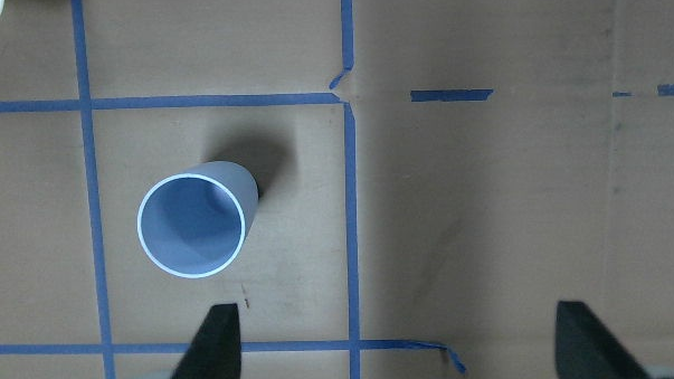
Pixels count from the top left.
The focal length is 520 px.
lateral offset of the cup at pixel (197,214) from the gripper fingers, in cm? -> left: 15.9 cm
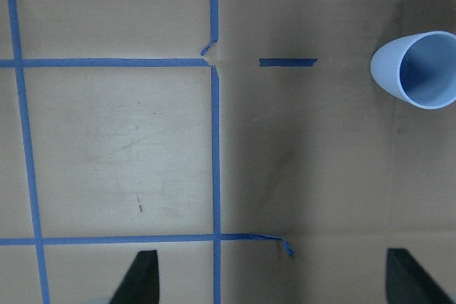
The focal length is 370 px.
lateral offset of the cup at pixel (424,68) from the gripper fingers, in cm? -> right: 20.5 cm
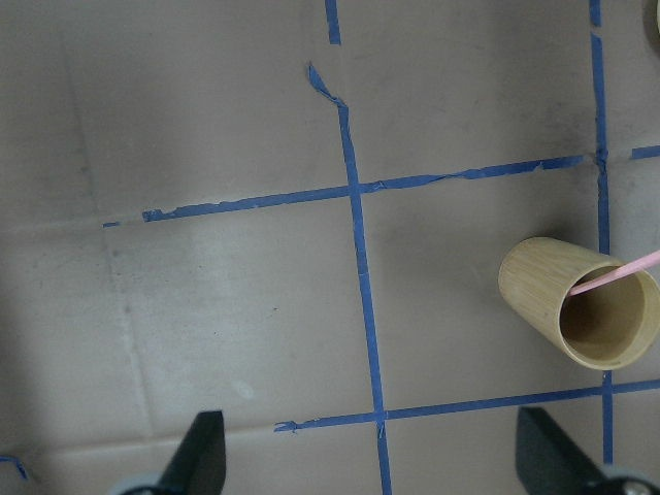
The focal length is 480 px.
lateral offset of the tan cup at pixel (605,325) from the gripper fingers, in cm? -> right: 21.7 cm
